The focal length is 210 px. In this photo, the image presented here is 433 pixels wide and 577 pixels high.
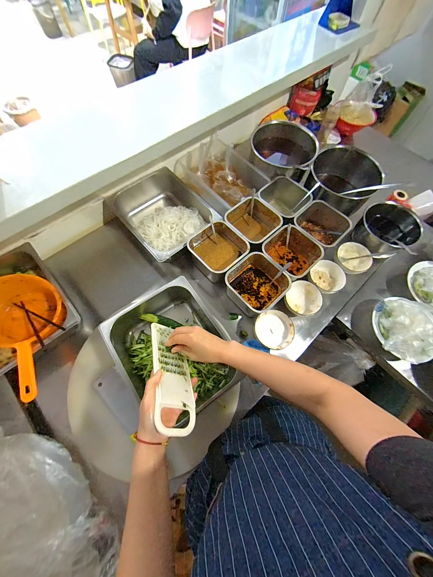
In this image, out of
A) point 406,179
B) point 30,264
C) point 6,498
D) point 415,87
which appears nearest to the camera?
point 6,498

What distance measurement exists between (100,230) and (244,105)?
2.344ft

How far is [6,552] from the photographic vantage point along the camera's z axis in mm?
372

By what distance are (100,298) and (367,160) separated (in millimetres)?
1084

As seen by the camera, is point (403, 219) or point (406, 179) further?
point (406, 179)

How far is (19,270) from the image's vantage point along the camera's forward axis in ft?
2.203

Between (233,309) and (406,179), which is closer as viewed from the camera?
(233,309)

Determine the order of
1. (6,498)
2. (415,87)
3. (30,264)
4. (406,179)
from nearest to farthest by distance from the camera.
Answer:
(6,498), (30,264), (406,179), (415,87)

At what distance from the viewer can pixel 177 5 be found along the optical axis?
1.699 meters

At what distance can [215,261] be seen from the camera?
677mm

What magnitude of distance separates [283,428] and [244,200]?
68.1 centimetres

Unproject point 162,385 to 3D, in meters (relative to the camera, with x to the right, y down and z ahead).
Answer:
(-0.102, 0.184, 0.390)

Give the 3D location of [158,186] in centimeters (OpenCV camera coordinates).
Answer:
(-22.5, -39.9, 80.4)

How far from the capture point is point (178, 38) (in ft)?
6.092

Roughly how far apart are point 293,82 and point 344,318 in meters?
0.929

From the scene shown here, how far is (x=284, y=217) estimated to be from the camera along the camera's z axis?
70.1 cm

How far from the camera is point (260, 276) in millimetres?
674

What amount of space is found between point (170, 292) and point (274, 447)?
1.536 ft

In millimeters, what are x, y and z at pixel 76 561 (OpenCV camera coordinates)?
(-268, 524, 394)

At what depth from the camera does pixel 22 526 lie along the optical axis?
387mm

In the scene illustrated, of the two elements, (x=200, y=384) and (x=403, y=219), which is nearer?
(x=200, y=384)

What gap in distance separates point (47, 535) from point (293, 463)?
0.498 m

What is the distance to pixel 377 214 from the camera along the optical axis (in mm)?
799
